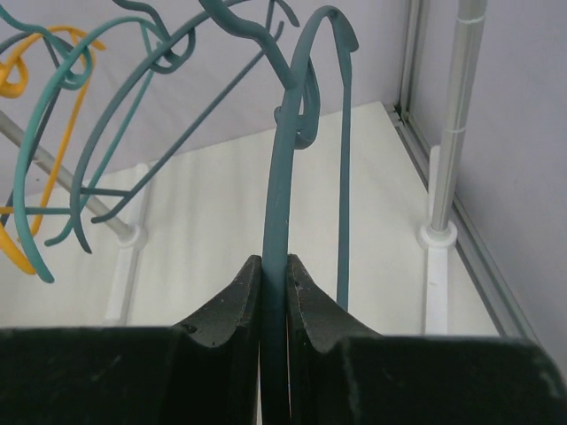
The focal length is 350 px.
The distance between the lens and the spot at (116, 15) is 0.539 m.
The spot at (387, 63) sits 0.701 m from the camera.
How much farther the spot at (319, 216) is than the spot at (388, 332) from the camera: 0.131 m.
When the spot at (239, 388) and the spot at (525, 47) are compared by distance to the camera, the closer is the spot at (239, 388).
The z-distance from the camera to the spot at (555, 138) is 0.378 m.
The direct distance between the spot at (319, 216) and the spot at (239, 388) works out to 0.586 m.
